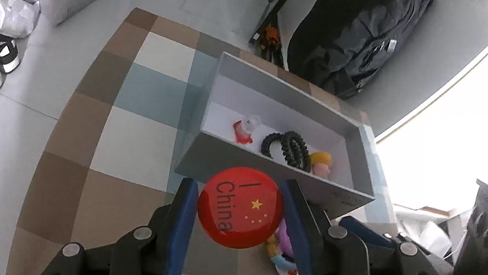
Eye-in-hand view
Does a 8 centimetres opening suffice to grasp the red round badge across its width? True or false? True.
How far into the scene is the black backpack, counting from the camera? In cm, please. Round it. 48 centimetres.
